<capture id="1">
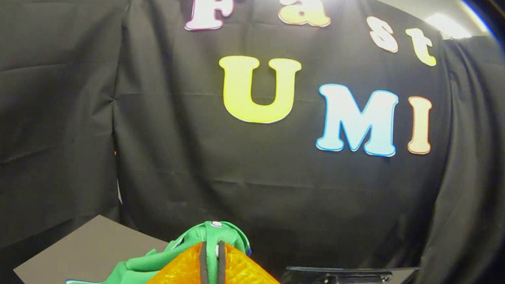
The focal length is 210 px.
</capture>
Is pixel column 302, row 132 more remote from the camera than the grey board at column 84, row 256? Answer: Yep
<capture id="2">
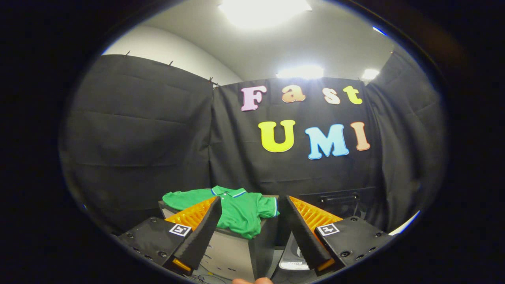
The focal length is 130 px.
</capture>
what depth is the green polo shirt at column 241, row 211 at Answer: 11.8 inches
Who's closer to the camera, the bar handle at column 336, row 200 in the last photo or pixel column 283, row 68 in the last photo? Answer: The bar handle at column 336, row 200 in the last photo
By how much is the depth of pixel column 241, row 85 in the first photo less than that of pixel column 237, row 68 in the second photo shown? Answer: 50.7 inches
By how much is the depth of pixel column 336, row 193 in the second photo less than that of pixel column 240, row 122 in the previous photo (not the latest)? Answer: 17.9 inches
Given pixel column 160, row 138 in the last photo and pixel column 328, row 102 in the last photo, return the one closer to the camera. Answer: Pixel column 160, row 138 in the last photo
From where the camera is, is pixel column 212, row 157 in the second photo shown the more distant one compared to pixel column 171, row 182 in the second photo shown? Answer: Yep
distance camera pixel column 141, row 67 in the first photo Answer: 31.1 inches
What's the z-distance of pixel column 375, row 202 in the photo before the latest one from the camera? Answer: 32.3 inches
